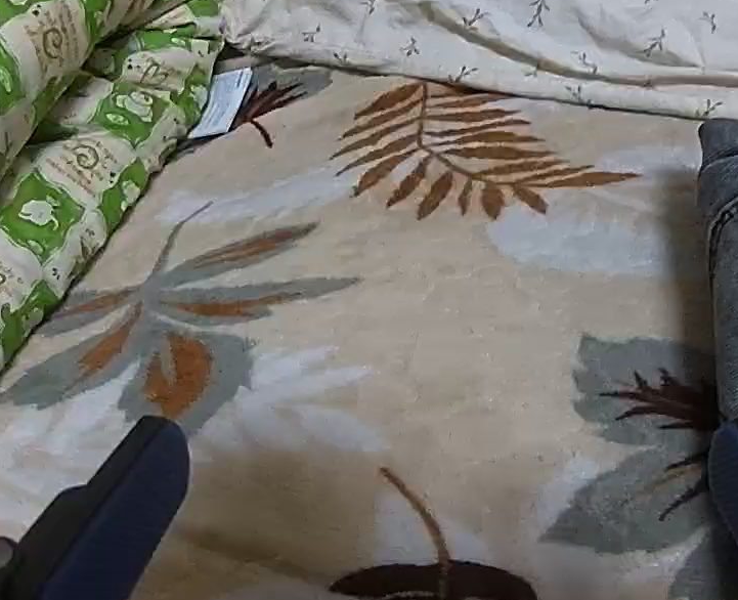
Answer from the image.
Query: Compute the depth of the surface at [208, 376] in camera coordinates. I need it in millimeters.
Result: about 254 mm
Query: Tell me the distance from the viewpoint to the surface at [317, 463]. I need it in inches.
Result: about 8.7 in
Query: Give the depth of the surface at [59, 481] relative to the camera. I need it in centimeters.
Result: about 22.2 cm
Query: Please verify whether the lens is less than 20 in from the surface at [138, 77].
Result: yes
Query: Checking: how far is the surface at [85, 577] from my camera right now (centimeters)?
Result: about 7.9 cm
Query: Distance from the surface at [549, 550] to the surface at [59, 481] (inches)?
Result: about 7.2 in
